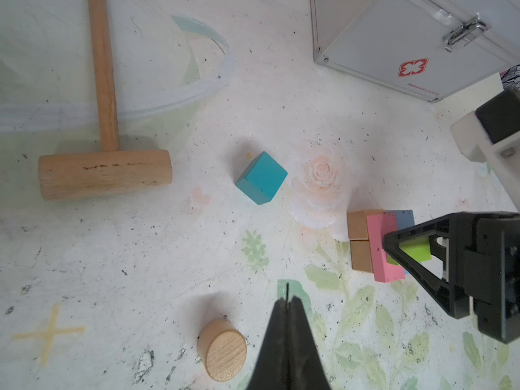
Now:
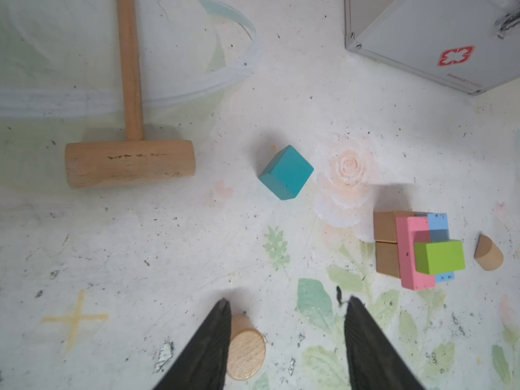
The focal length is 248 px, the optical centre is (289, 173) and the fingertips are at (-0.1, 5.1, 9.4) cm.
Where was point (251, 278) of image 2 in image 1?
[231, 282]
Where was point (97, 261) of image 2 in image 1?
[72, 273]
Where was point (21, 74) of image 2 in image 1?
out of view
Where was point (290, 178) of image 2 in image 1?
[266, 183]
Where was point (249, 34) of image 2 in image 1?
[222, 49]
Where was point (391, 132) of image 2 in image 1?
[360, 137]
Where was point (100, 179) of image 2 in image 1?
[75, 189]
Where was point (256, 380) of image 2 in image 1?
[239, 383]
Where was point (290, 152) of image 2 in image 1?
[264, 158]
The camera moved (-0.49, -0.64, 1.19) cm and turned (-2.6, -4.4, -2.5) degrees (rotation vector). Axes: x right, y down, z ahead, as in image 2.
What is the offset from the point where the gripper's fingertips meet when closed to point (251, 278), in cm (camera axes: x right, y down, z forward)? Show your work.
Same point in image 1: (231, 282)
Lens distortion: small
Corrected for the turn = (231, 282) rotated by (2.6, 4.4, 2.5) degrees = (247, 265)
Shift in y = 265 − 278 = -13 px
Pixels from centre = 265 − 173 = 92 px
Depth = (focal length × move down − pixels from centre × move ahead) / shift = (248 × (-0.64) − 92 × 1.19) / (-13) = (-158.72 − 109.48) / (-13) = -268.2 / (-13) = 20.6 cm
Right of the camera ≈ -3.1 cm
Down from the camera ≈ 8.2 cm
From the fingertips = (right, down, depth) − fingertips = (-3.1, 8.2, 20.6) − (-0.1, 5.1, 9.4) = (-3.0, 3.1, 11.2) cm
Would the fingertips close on that exact spot? no
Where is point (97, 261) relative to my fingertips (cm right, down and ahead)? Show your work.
Same point in image 1: (72, 273)
Lens distortion: small
Corrected for the turn = (72, 273) rotated by (2.6, 4.4, 2.5) degrees = (103, 246)
Shift in y = 246 − 261 = -15 px
Pixels from centre = 246 − 173 = 73 px
Depth = (focal length × move down − pixels from centre × move ahead) / shift = (248 × (-0.64) − 73 × 1.19) / (-15) = (-158.72 − 86.87) / (-15) = -245.59 / (-15) = 16.4 cm
Right of the camera ≈ -12.7 cm
Down from the camera ≈ 5.4 cm
From the fingertips = (right, down, depth) − fingertips = (-12.7, 5.4, 16.4) − (-0.1, 5.1, 9.4) = (-12.6, 0.3, 7.0) cm
Would the fingertips close on that exact spot? no
